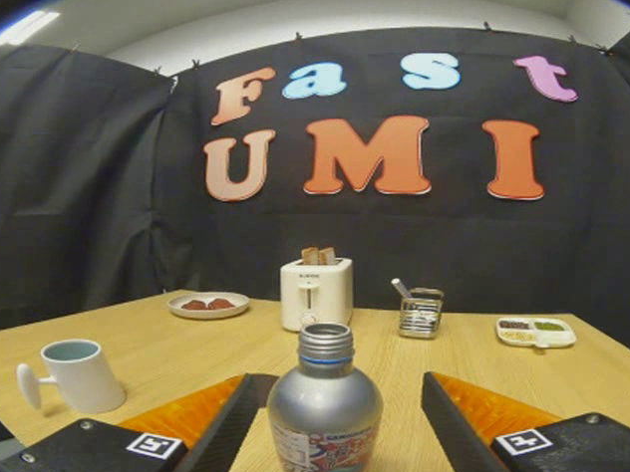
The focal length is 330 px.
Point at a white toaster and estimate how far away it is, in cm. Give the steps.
Pixel: (315, 293)
Endpoints: (281, 295), (352, 293)
Size in pixels = √((352 - 281)² + (295 - 293)²) = 71 px
Physical size ≈ 15.1 cm
Distance = focal length × physical size / size in pixels = 330 × 15.1 / 71 = 70.2 cm
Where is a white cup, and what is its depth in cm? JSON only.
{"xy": [81, 374], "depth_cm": 25.0}
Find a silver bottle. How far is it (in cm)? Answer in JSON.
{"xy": [324, 428], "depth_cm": 16.1}
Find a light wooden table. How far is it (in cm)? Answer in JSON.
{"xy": [161, 363], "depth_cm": 44.5}
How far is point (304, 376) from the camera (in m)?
0.18
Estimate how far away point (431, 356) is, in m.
0.52
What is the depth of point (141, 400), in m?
0.31
